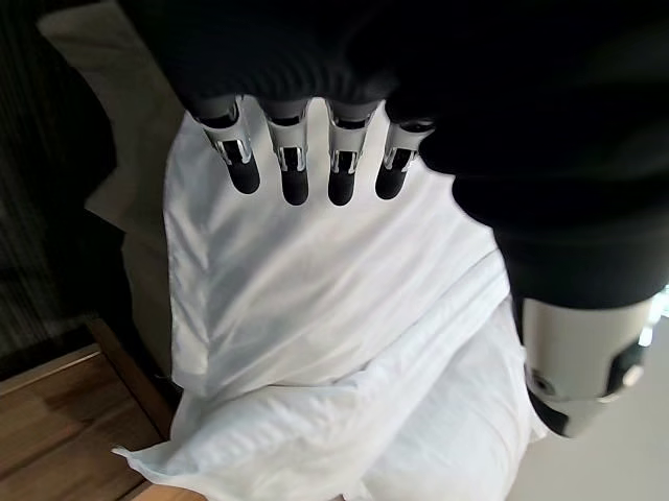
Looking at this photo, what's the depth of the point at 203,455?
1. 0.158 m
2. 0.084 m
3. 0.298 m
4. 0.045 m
3

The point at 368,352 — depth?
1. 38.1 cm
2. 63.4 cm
1

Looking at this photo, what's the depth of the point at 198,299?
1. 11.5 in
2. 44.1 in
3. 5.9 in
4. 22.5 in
1

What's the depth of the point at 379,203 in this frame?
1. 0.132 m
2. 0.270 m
2

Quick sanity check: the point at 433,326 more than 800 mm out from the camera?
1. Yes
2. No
2

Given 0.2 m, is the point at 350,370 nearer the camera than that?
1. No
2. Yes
1

